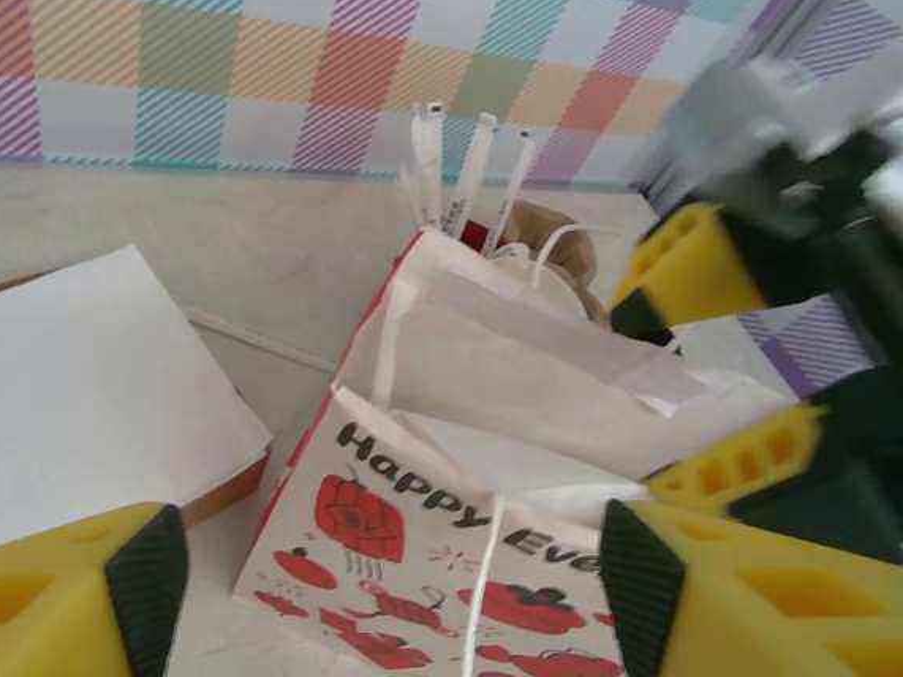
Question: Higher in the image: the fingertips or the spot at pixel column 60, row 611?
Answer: In the image, the fingertips appear higher than the spot at pixel column 60, row 611.

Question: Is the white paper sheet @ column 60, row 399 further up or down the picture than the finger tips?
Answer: The white paper sheet @ column 60, row 399 is further up in the picture.

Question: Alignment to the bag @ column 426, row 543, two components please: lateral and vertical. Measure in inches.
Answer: Slide 0.6 in to the right and 5.3 in down.

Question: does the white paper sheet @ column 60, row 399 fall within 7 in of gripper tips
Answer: no

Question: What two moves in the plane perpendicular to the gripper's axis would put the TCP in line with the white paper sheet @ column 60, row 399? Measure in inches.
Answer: To line the gripper up with the white paper sheet @ column 60, row 399 in its own frame, it should move 8.3 in to the left and 6.3 in down.

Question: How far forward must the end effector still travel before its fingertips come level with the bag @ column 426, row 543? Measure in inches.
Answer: It's 4.8 in.

